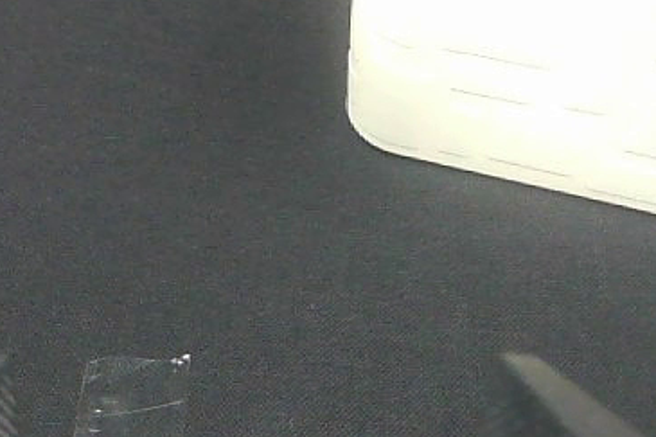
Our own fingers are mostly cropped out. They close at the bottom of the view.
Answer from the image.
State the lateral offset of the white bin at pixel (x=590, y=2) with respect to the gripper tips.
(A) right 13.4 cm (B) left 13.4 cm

A

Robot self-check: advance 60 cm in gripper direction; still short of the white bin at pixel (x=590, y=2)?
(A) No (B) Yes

A

